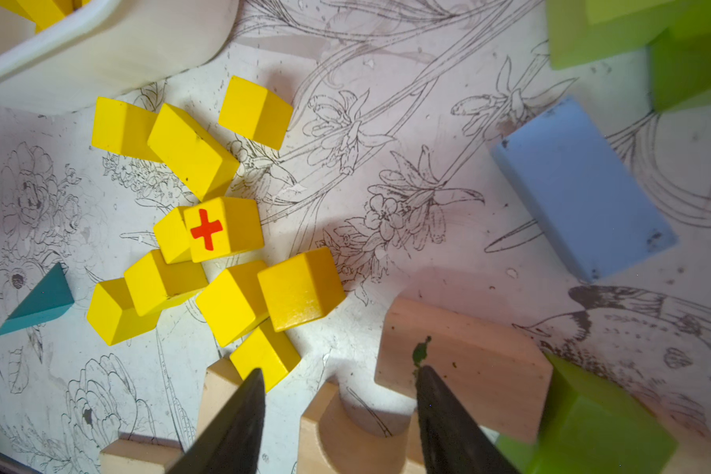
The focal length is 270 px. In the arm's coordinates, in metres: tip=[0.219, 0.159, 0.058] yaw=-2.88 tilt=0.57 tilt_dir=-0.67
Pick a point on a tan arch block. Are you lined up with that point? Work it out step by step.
Tan arch block: pixel (353, 427)
Where the gripper would land: (376, 332)
Error right in the image ≈ -0.012 m
Error up in the image ≈ -0.050 m
Image right, in the arm's axes = (cos(yaw), sin(yaw)) = (cos(-2.88), sin(-2.88)) = (-0.966, -0.259)
Image up, in the arm's axes = (-sin(yaw), cos(yaw)) = (0.259, -0.966)
Move = error right * image right + error up * image up = -0.012 * (-0.966, -0.259) + (-0.050) * (0.259, -0.966) = (-0.001, 0.051) m
Goal = tip + move = (0.219, 0.159) + (-0.001, 0.051) = (0.218, 0.210) m
Distance to move = sqrt((-0.001)^2 + 0.051^2) = 0.051 m
Lined up (within 0.02 m)? 0.051 >= 0.02, so no
